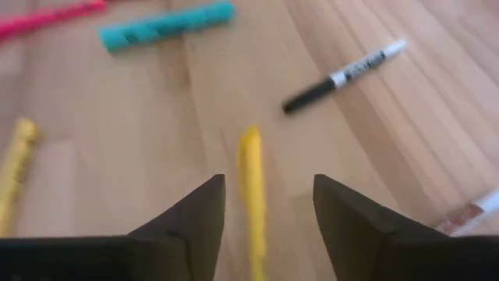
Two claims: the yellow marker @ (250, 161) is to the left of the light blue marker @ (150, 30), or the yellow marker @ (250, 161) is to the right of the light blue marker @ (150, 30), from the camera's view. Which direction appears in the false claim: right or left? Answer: left
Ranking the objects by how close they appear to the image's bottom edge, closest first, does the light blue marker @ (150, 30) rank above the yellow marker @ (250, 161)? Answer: no
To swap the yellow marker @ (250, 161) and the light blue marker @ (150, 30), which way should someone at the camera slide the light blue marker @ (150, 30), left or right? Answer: right
